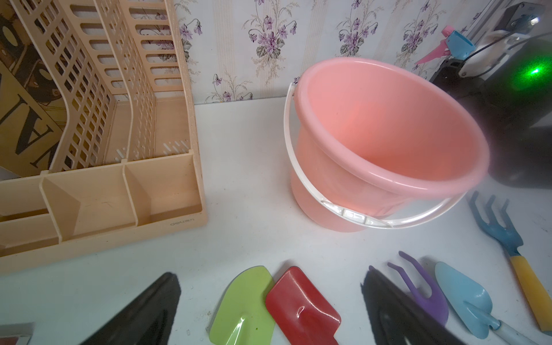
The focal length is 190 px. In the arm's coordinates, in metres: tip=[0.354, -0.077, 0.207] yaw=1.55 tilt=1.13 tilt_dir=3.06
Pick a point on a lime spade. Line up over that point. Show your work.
Lime spade: pixel (241, 301)
Where the gripper would land: (254, 310)
Error right in the image: about -0.017 m
Error up in the image: about 0.010 m
Image right, in the arm's axes = (cos(yaw), sin(yaw)) = (cos(1.55), sin(1.55)) = (0.021, 1.000)
Image up, in the arm's axes = (-sin(yaw), cos(yaw)) = (-1.000, 0.021)
Move = error right * image right + error up * image up = -0.017 * (0.021, 1.000) + 0.010 * (-1.000, 0.021) = (-0.010, -0.017) m
New position = tip + move = (0.354, -0.077) + (-0.010, -0.017) = (0.344, -0.094) m
Distance to move = sqrt((-0.010)^2 + (-0.017)^2) = 0.01972 m
Lined up to begin with (within 0.02 m)? 0.01972 < 0.02, so yes
